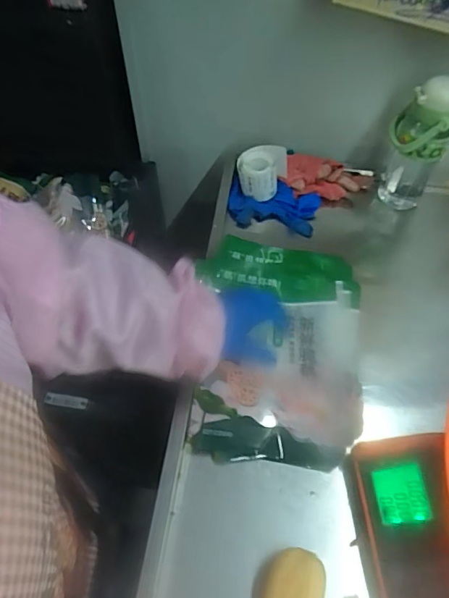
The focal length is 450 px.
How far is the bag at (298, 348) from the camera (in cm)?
64.1
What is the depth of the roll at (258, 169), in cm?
80.9
